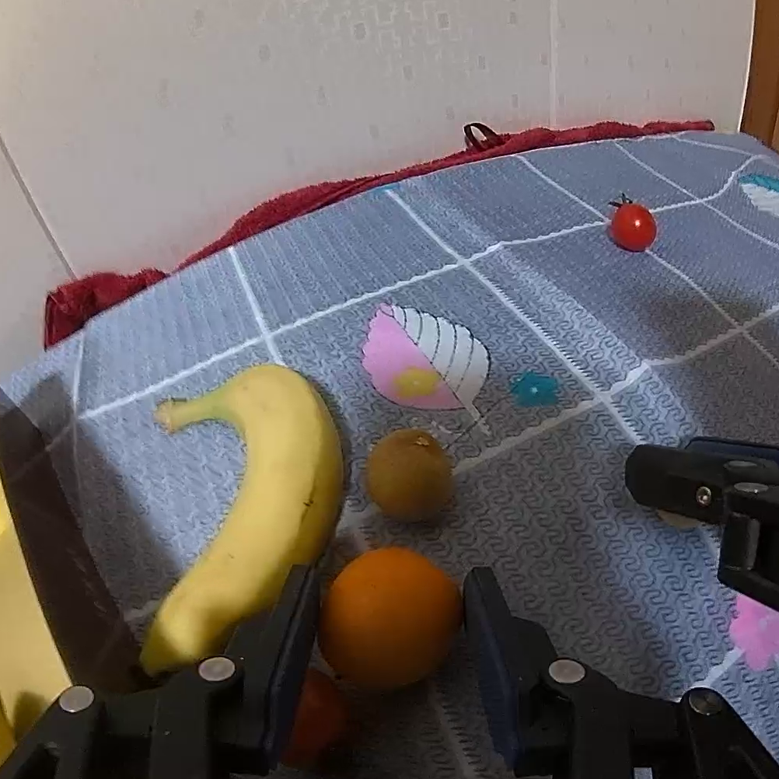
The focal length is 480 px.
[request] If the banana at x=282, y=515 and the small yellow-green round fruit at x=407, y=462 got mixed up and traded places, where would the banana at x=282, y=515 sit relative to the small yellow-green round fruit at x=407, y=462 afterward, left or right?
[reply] Right
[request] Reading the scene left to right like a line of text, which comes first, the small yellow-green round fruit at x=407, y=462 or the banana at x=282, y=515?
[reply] The banana
